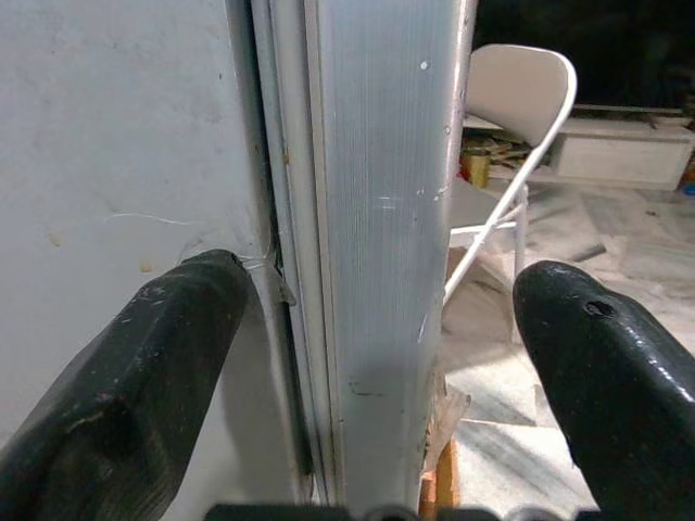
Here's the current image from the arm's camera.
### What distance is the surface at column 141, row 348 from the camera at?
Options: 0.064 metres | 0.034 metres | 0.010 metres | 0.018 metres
0.064 metres

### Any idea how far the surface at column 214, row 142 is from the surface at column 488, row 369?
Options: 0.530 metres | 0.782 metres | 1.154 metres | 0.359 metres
1.154 metres

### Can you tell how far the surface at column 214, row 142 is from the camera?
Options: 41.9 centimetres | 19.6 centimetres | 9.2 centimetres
9.2 centimetres

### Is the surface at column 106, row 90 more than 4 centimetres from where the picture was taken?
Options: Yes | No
Yes

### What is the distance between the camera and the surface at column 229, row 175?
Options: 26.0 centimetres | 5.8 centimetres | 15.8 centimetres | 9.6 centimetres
9.6 centimetres

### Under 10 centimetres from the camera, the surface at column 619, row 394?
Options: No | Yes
Yes

